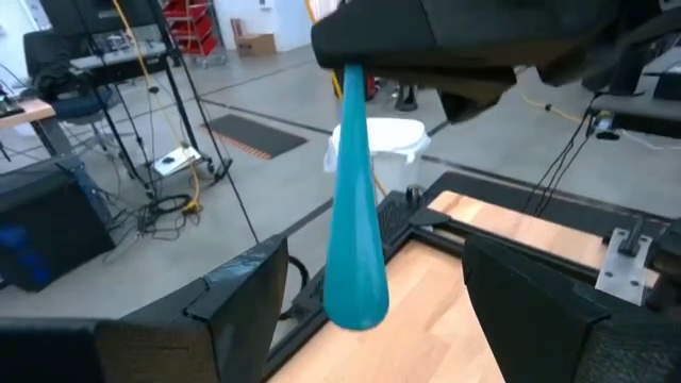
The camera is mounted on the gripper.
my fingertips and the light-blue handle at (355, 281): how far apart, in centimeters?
approximately 1.3 cm
